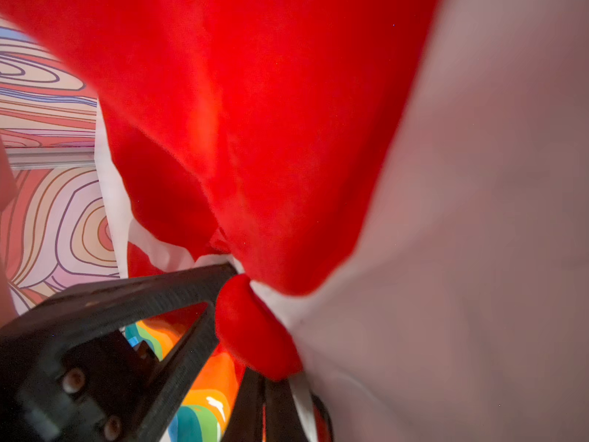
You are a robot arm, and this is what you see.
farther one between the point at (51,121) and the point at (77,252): The point at (77,252).
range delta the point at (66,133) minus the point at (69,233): -9 cm.
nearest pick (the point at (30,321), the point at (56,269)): The point at (30,321).
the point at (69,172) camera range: 56 cm.
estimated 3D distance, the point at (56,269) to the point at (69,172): 22 cm.
